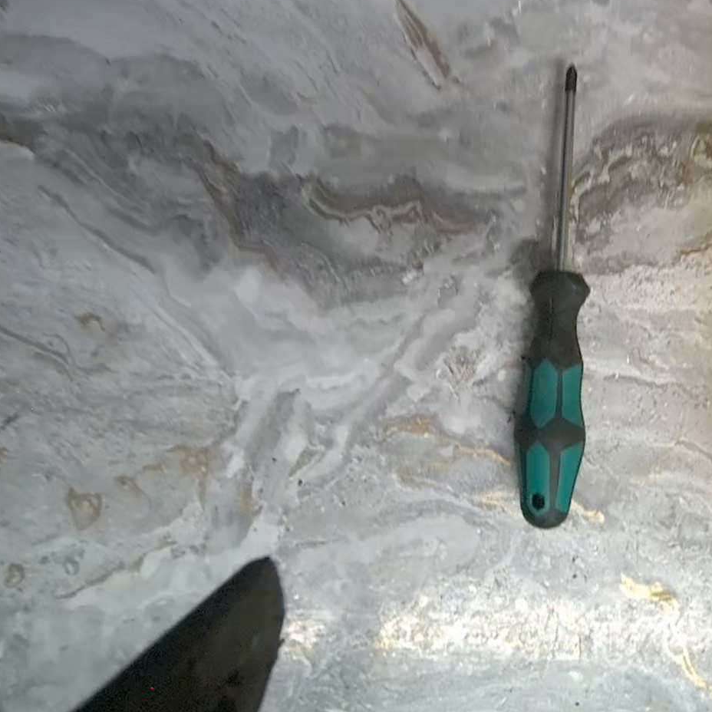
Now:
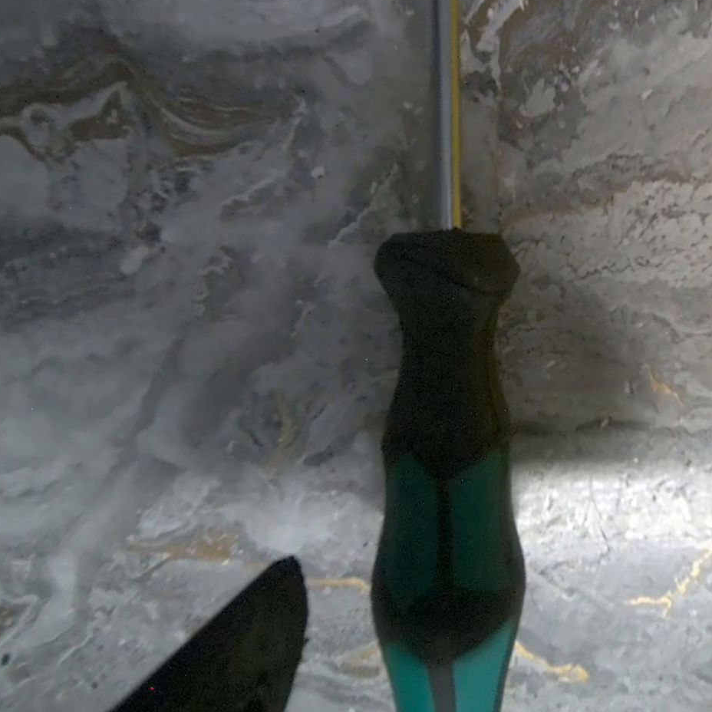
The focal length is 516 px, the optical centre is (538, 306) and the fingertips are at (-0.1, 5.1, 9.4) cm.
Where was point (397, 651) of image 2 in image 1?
[535, 447]
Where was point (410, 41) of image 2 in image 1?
[542, 197]
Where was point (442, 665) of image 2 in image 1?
[556, 453]
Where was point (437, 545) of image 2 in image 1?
[556, 399]
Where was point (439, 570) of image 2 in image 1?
[556, 410]
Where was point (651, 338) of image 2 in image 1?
[639, 336]
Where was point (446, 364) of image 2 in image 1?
[565, 320]
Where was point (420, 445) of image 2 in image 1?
[550, 356]
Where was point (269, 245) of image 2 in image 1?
[471, 276]
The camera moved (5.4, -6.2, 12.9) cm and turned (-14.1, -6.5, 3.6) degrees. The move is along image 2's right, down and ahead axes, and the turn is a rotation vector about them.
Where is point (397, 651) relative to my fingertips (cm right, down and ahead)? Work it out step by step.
Same point in image 1: (535, 447)
Lens distortion: small
With the camera's turn undone = (535, 447) rotated by (14.1, 6.5, -3.6) degrees = (598, 315)
Shift in y = 315 - 651 = -336 px
Pixels from centre = 315 - 306 = 9 px
Depth = (focal length × move down - pixels from centre × move ahead) / shift = (516 × (-6.2) - 9 × 12.9) / (-336) = (-3199.2 - 116.1) / (-336) = -3315.3 / (-336) = 9.9 cm
Right of the camera ≈ -2.7 cm
Down from the camera ≈ 6.2 cm
From the fingertips = (right, down, depth) - fingertips = (-2.7, 6.2, 9.9) - (-0.1, 5.1, 9.4) = (-2.6, 1.1, 0.5) cm
If I closed now, would that point be between the fingertips? maybe
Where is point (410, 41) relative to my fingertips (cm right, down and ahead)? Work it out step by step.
Same point in image 1: (542, 197)
Lens distortion: small
With the camera's turn undone = (542, 197) rotated by (14.1, 6.5, -3.6) degrees = (592, 51)
Shift in x = 592 - 410 = 182 px
Pixels from centre = 592 - 538 = 54 px
Depth = (focal length × move right - pixels from centre × move ahead) / shift = (516 × 5.4 - 54 × 12.9) / 182 = (2786.4 - 696.6) / 182 = 2089.8 / 182 = 11.5 cm
Right of the camera ≈ -2.9 cm
Down from the camera ≈ -5.5 cm
From the fingertips = (right, down, depth) - fingertips = (-2.9, -5.5, 11.5) - (-0.1, 5.1, 9.4) = (-2.8, -10.6, 2.1) cm
If I closed now, would that point be between the fingertips? no
